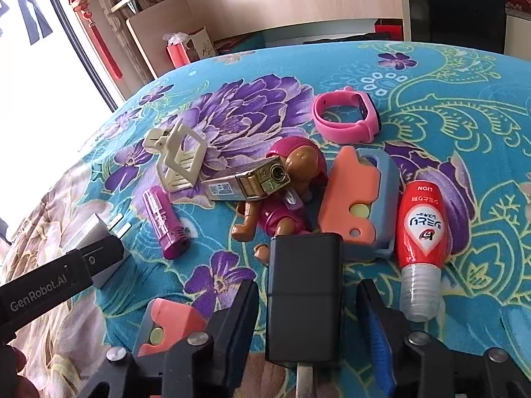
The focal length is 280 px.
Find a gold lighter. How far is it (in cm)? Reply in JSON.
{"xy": [247, 183], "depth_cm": 13.6}
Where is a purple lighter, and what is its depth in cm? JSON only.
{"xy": [166, 221], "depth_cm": 17.5}
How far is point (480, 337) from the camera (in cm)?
10.0
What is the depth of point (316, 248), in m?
0.107
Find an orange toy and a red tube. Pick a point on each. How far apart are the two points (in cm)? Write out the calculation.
Orange toy: at (351, 199), depth ≈ 14.5 cm
Red tube: at (423, 231), depth ≈ 12.4 cm
Difference across the image ≈ 3.6 cm
Depth difference = 14.5 - 12.4 = 2.1 cm
Straight-line distance = sqrt(difference across the image^2 + depth difference^2) = sqrt(3.6^2 + 2.1^2) = 4.2 cm
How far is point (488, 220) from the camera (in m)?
0.137
